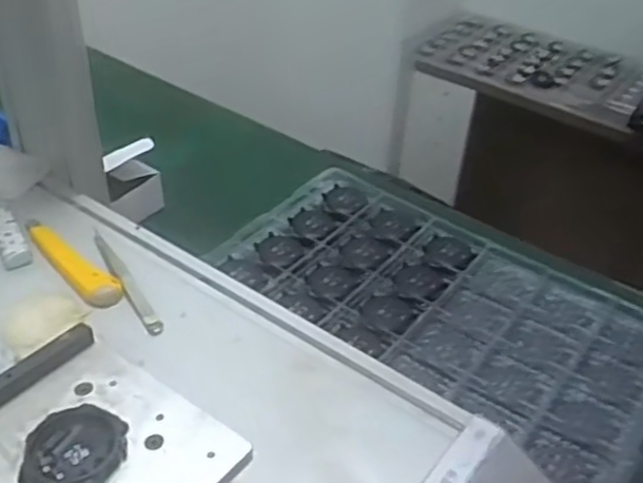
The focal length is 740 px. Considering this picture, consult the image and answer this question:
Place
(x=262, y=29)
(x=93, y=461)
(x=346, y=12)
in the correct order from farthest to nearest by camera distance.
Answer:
1. (x=262, y=29)
2. (x=346, y=12)
3. (x=93, y=461)

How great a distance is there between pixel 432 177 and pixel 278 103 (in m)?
0.461

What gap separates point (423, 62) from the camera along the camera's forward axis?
1.439m

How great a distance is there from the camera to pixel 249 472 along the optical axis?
1.465ft

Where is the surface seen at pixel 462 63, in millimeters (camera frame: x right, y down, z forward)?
(262, -331, 1368)

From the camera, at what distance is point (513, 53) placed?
55.02 inches

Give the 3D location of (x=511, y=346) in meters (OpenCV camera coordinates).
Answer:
(0.180, 0.099, 0.699)

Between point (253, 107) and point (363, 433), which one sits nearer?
point (363, 433)

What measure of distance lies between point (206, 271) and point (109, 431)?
20.1cm

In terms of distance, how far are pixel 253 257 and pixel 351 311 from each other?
0.122 meters

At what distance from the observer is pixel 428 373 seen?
2.238ft

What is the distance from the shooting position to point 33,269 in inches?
22.19

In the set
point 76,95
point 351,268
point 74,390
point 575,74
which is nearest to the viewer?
point 74,390

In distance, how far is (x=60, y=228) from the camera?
603mm

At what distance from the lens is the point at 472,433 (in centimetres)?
47.1

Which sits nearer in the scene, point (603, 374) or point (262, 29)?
point (603, 374)

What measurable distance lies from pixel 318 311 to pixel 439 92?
32.08 inches

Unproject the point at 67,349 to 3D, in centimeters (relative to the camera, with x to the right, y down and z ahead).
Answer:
(-15.2, 6.5, 44.5)

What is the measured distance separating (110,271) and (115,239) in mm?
39

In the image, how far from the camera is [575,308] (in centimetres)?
72.8

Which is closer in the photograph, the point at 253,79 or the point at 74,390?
the point at 74,390

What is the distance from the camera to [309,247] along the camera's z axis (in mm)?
789

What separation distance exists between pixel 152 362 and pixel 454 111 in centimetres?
101.6
